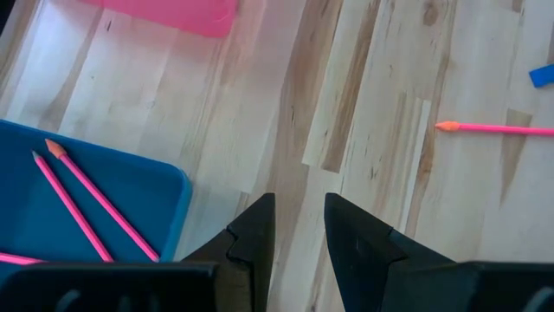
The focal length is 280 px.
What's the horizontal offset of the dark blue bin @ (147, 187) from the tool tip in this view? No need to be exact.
left by 6 inches
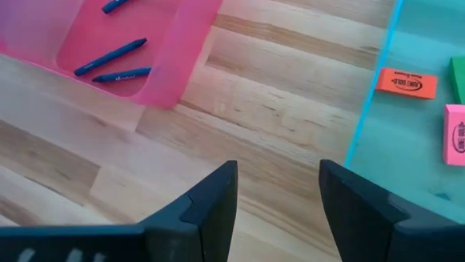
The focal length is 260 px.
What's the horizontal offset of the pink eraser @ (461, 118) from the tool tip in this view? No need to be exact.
right by 6 inches
